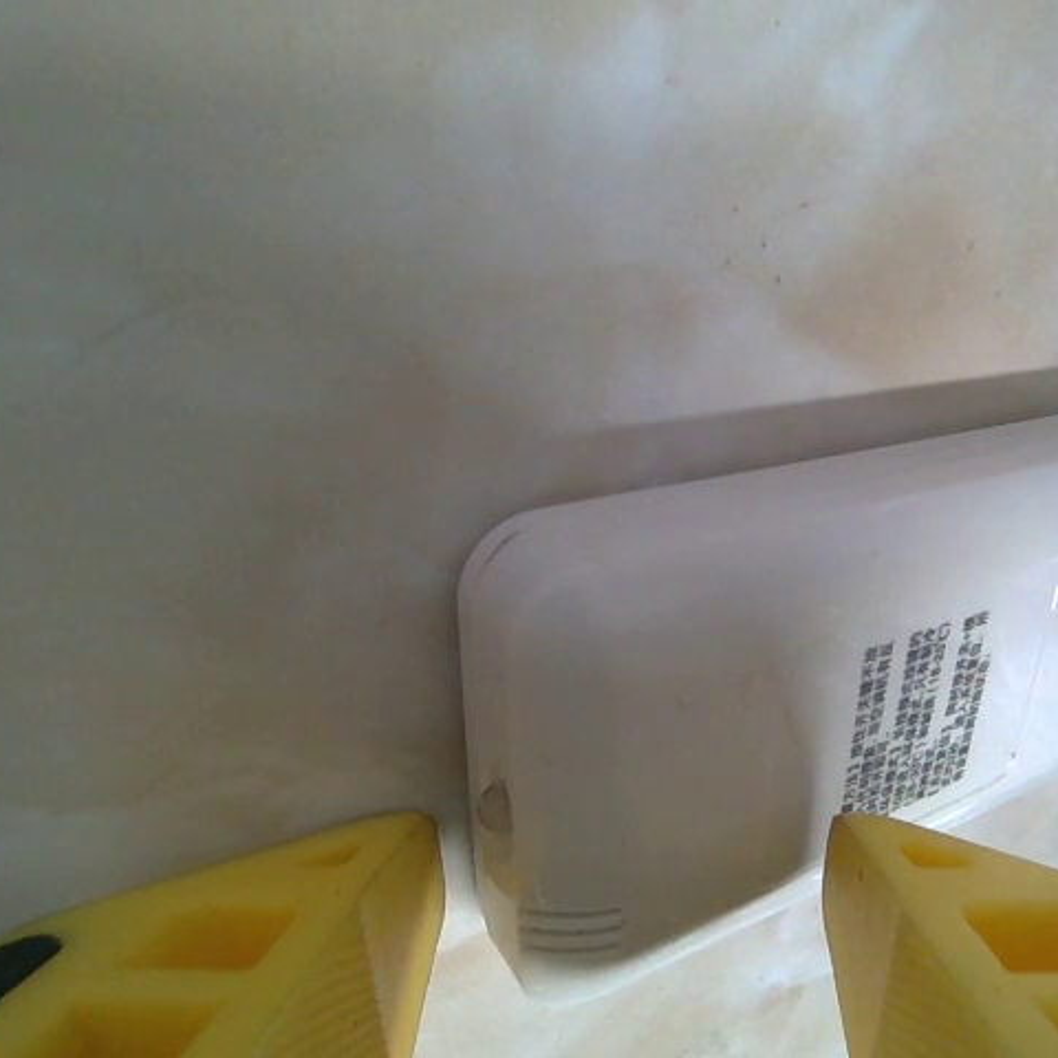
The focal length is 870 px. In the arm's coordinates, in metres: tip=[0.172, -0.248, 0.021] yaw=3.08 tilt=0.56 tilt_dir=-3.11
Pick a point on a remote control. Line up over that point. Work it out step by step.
Remote control: at (750, 728)
Spot straight below the gripper: (632, 852)
Gap right in the image: about 0.008 m
Gap up in the image: about 0.019 m
Image right, in the arm's axes = (cos(yaw), sin(yaw)) = (cos(3.08), sin(3.08)) = (-0.998, 0.062)
Image up, in the arm's axes = (-sin(yaw), cos(yaw)) = (-0.062, -0.998)
Move = gap right * image right + gap up * image up = 0.008 * (-0.998, 0.062) + 0.019 * (-0.062, -0.998) = (-0.009, -0.018) m
Target = tip + move = (0.172, -0.248) + (-0.009, -0.018) = (0.163, -0.266) m
Length of the move = sqrt((-0.009)^2 + (-0.018)^2) = 0.02012 m
Already lined up (within 0.02 m)? 0.02012 >= 0.02, so no
